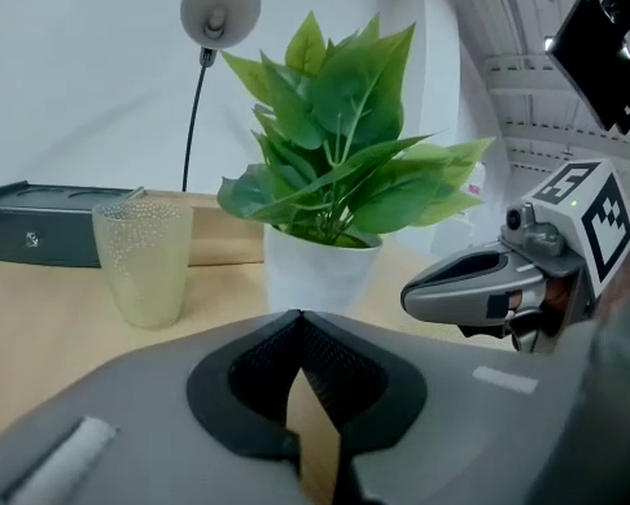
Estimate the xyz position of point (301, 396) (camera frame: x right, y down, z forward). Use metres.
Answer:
(-0.008, 0.100, 0.123)

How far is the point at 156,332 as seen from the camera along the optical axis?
0.13 m

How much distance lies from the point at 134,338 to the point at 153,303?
0.110 ft

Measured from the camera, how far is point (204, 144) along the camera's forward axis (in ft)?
1.73

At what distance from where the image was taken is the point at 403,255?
49.4cm

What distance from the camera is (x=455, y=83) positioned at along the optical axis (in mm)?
824

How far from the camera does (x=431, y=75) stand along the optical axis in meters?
0.69

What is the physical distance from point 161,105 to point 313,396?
30.16 inches

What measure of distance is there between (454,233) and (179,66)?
1.77 m

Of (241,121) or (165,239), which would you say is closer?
(165,239)

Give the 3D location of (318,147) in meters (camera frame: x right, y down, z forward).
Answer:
(0.003, -0.065, 0.110)

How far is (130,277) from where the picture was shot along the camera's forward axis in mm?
108

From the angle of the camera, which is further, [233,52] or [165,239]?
[233,52]

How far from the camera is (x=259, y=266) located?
0.28 m

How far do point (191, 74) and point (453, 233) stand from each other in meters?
1.72

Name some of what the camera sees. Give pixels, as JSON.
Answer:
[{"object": "white pot", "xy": [320, 273]}]

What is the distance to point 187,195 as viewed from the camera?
0.27 metres

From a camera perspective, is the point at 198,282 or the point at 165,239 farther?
the point at 198,282
